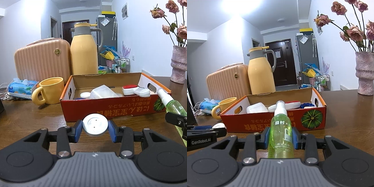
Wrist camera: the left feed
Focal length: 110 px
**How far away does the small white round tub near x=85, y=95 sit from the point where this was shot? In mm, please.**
390 mm

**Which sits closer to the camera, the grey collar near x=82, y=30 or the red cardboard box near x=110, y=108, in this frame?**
the red cardboard box

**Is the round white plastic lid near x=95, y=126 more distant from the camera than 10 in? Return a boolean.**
false

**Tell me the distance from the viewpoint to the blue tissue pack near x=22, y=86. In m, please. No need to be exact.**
0.40 m

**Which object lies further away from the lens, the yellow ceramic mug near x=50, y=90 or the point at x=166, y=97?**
the yellow ceramic mug near x=50, y=90

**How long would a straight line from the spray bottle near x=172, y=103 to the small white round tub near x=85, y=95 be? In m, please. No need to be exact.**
0.29 m

